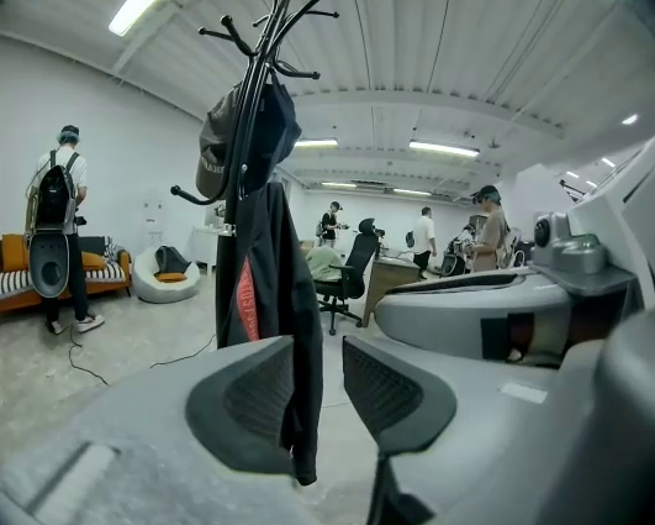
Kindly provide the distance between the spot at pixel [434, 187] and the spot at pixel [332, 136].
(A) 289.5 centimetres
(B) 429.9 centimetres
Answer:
A
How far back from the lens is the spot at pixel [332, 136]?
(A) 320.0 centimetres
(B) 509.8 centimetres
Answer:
A
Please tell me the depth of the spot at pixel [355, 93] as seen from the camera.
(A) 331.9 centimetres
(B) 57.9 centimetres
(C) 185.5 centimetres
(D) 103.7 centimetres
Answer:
C
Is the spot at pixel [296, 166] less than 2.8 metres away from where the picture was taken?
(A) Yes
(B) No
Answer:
B
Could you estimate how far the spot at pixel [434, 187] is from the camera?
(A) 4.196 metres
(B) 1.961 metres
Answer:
A
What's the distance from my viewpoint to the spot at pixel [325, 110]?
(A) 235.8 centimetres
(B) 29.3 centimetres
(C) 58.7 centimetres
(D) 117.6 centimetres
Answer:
A
